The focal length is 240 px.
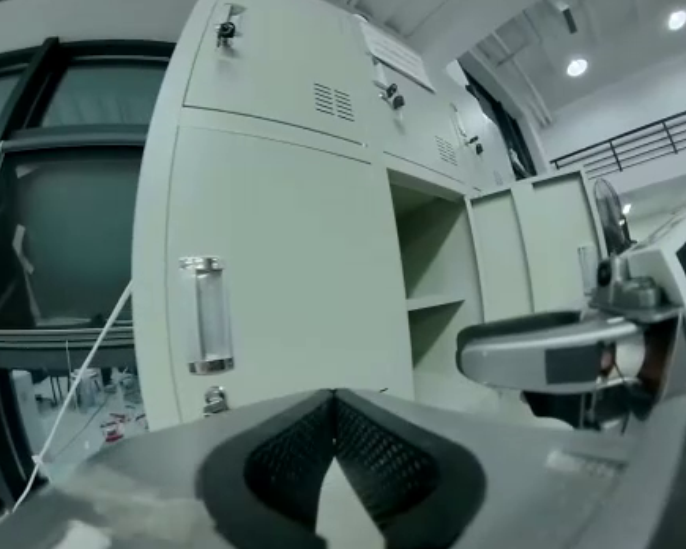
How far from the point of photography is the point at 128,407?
1.019 meters

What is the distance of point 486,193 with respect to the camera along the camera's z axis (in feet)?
1.486

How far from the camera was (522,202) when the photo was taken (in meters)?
0.409

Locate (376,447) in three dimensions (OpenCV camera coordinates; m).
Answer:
(0.013, 0.064, 0.077)

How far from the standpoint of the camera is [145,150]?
0.174 m

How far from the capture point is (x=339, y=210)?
11.31 inches

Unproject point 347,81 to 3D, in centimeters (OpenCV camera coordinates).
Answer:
(1.3, -33.2, 34.1)

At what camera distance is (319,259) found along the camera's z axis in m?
0.262

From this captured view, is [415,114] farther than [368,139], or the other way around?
[415,114]

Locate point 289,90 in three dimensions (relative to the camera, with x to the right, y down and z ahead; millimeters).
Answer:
(-71, -256, 275)

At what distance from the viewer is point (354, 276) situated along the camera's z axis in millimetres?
283

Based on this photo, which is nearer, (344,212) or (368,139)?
(344,212)

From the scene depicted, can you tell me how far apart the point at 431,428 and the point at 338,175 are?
291 millimetres

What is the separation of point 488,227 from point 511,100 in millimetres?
5413

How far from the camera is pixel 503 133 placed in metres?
3.695

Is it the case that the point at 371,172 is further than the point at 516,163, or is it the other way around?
the point at 516,163

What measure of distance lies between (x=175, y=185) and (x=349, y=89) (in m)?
0.322

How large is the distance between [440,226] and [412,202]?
3.61 inches

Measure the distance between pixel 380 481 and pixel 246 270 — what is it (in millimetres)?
198

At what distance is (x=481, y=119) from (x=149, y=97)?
5.008 feet

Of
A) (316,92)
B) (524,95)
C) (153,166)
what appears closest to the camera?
(153,166)

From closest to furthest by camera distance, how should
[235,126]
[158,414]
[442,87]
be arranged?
[158,414] < [235,126] < [442,87]

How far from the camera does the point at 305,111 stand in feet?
0.929
